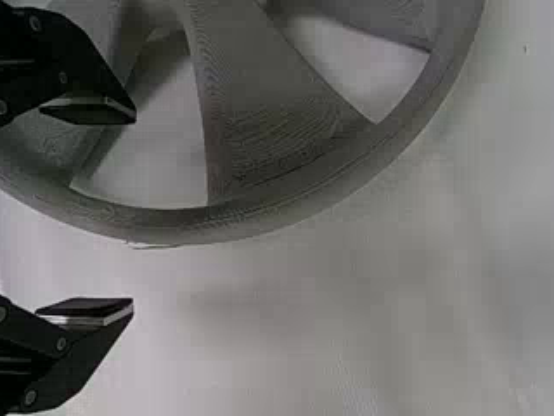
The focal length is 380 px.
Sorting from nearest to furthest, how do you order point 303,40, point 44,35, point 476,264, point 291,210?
point 44,35 → point 291,210 → point 476,264 → point 303,40

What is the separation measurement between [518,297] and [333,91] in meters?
0.140

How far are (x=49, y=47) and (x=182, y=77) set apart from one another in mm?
108

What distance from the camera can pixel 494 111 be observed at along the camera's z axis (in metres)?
0.194

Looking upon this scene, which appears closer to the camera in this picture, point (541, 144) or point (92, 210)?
point (92, 210)

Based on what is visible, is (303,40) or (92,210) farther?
(303,40)

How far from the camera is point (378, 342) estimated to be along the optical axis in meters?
0.187

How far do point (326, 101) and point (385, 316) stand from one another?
0.370ft

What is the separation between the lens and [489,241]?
18.7cm

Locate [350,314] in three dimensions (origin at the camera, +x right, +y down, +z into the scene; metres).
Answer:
(0.038, 0.055, 0.190)

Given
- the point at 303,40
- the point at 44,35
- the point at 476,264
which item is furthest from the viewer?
the point at 303,40

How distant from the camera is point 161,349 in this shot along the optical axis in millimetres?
199

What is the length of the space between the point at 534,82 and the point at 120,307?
227 millimetres

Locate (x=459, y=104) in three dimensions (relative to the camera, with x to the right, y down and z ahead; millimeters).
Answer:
(99, -56, 196)

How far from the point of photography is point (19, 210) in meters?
0.217

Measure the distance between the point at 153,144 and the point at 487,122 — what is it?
0.182 meters

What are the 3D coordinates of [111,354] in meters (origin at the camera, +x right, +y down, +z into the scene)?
(-0.088, 0.078, 0.202)

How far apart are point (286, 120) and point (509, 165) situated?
0.120 m

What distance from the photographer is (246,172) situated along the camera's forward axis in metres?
0.186

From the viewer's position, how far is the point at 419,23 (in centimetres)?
18.8

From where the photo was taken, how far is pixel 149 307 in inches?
7.98

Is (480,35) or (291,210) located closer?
(291,210)

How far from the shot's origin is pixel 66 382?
0.358 feet
